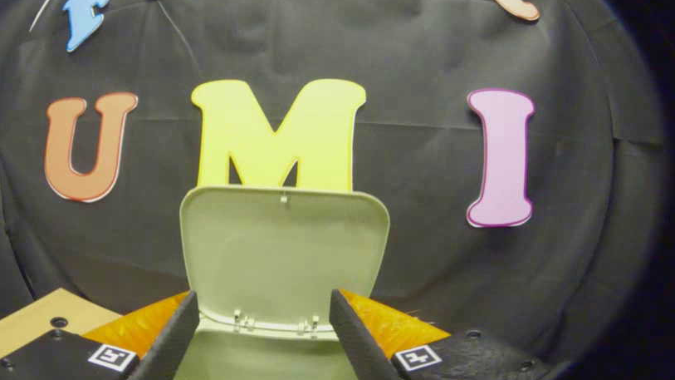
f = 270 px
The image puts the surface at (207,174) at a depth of 48 cm.
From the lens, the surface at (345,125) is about 49 cm away.
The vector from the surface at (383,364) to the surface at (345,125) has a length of 46 cm.
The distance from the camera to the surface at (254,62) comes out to 46 cm.
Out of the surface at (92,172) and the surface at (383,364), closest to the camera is the surface at (383,364).
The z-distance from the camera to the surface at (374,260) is 25 cm.
